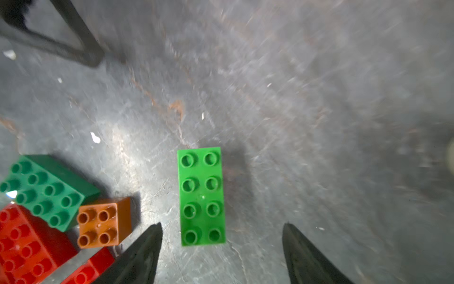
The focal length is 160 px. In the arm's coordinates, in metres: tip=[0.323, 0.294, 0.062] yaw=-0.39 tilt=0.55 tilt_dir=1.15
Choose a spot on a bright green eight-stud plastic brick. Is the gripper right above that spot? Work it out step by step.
Bright green eight-stud plastic brick: pixel (201, 196)
Going straight down, the gripper lands at: (223, 220)
Offset right in the image ≈ -0.016 m
Offset up in the image ≈ 0.015 m
Image right, in the arm's axes = (cos(yaw), sin(yaw)) = (cos(-0.39), sin(-0.39)) = (0.925, -0.380)
Image up, in the arm's axes = (-sin(yaw), cos(yaw)) = (0.380, 0.925)
Move = offset right × image right + offset up × image up = -0.016 × (0.925, -0.380) + 0.015 × (0.380, 0.925) = (-0.009, 0.020) m
New position = tip + move = (0.323, 0.294) + (-0.009, 0.020) = (0.314, 0.314) m
Length of the move = √((-0.009)² + 0.020²) = 0.022 m
Lined up (within 0.02 m)? 0.022 ≥ 0.02, so no
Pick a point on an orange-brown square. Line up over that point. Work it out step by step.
Orange-brown square: pixel (103, 222)
Going straight down, the gripper lands at: (223, 220)
Offset right in the image ≈ -0.098 m
Offset up in the image ≈ -0.009 m
Image right, in the arm's axes = (cos(yaw), sin(yaw)) = (cos(-0.39), sin(-0.39)) = (0.925, -0.380)
Image up, in the arm's axes = (-sin(yaw), cos(yaw)) = (0.380, 0.925)
Move = offset right × image right + offset up × image up = -0.098 × (0.925, -0.380) + (-0.009) × (0.380, 0.925) = (-0.094, 0.029) m
New position = tip + move = (0.323, 0.294) + (-0.094, 0.029) = (0.229, 0.323) m
Length of the move = √((-0.094)² + 0.029²) = 0.098 m
Lined up before moving (within 0.02 m)? 0.098 ≥ 0.02, so no
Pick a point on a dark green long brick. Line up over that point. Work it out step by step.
Dark green long brick: pixel (47, 189)
Going straight down, the gripper lands at: (223, 220)
Offset right in the image ≈ -0.144 m
Offset up in the image ≈ 0.016 m
Image right, in the arm's axes = (cos(yaw), sin(yaw)) = (cos(-0.39), sin(-0.39)) = (0.925, -0.380)
Image up, in the arm's axes = (-sin(yaw), cos(yaw)) = (0.380, 0.925)
Move = offset right × image right + offset up × image up = -0.144 × (0.925, -0.380) + 0.016 × (0.380, 0.925) = (-0.127, 0.070) m
New position = tip + move = (0.323, 0.294) + (-0.127, 0.070) = (0.196, 0.364) m
Length of the move = √((-0.127)² + 0.070²) = 0.145 m
Lined up before moving (within 0.02 m)? 0.145 ≥ 0.02, so no
